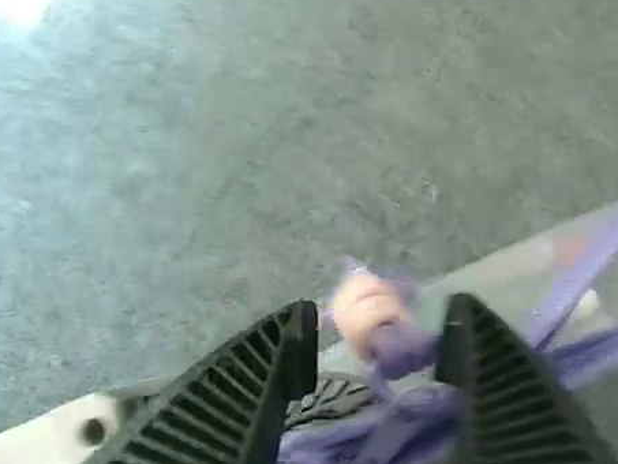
Of the surface at column 498, row 118 and the surface at column 38, row 60, the more remote from the camera is the surface at column 38, row 60.
The estimated depth of the surface at column 118, row 34 from the camera is 44 centimeters.
Seen from the camera, of the surface at column 349, row 37 and the surface at column 517, row 463 the further one is the surface at column 349, row 37.
The surface at column 139, row 240 appears at a camera distance of 39 centimeters.
The distance between the lens and the surface at column 551, row 3 is 37 centimeters.
Straight-line distance, the surface at column 38, row 60 to the surface at column 551, row 3: 35 centimeters.
